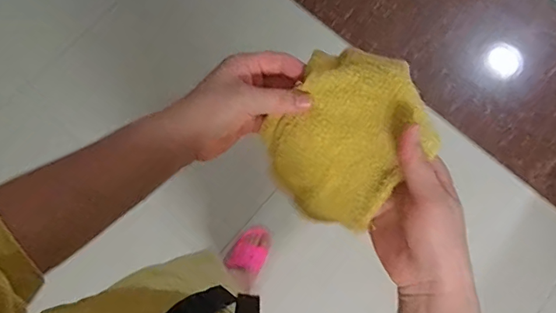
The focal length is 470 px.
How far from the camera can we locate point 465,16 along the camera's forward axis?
1.579 m

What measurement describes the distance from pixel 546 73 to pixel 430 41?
0.422 m

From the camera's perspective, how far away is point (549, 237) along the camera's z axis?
139.9 centimetres

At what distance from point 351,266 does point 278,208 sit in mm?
271

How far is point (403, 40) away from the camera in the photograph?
153.9 centimetres

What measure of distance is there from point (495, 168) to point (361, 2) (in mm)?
700

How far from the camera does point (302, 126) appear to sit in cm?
40.8

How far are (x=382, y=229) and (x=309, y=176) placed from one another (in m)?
0.079

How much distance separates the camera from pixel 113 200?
1.302ft

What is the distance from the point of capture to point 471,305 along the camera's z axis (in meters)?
0.335

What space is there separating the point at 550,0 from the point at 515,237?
31.46 inches

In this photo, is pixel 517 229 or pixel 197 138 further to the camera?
pixel 517 229

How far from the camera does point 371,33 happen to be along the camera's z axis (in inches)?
60.22

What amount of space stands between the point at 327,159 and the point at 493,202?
128.8 centimetres

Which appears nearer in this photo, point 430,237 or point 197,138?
point 430,237

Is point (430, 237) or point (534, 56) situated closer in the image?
point (430, 237)

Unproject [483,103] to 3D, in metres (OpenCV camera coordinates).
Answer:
(0.659, -0.171, 1.502)

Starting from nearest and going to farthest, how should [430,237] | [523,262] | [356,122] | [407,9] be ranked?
[430,237] → [356,122] → [523,262] → [407,9]

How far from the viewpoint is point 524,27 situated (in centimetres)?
162.0

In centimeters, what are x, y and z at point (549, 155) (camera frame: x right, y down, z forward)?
(86.3, -0.5, 148.7)

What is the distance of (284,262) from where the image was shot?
129.9 cm

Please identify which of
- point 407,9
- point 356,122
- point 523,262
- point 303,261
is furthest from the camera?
point 407,9

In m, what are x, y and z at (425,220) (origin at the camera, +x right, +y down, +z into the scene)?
(0.102, 0.044, 0.323)
